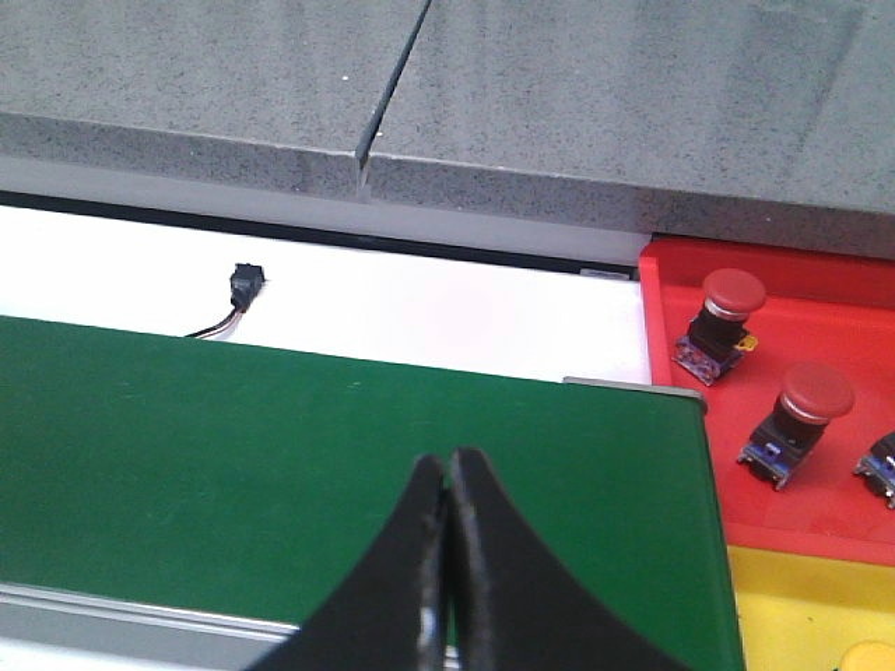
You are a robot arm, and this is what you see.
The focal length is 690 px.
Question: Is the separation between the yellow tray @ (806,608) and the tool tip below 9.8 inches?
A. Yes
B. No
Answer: B

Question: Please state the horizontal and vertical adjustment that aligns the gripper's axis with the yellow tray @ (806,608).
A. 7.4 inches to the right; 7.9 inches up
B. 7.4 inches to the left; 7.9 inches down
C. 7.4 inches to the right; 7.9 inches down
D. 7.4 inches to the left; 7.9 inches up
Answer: C

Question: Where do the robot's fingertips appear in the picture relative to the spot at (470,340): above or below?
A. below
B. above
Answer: A

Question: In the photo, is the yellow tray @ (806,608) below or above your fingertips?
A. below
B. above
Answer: A

